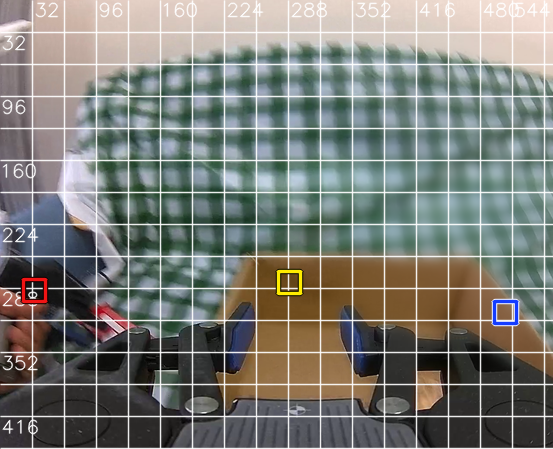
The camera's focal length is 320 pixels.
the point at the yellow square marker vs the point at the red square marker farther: The point at the yellow square marker
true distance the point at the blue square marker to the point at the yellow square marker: 25 centimeters
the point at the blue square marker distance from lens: 26 centimeters
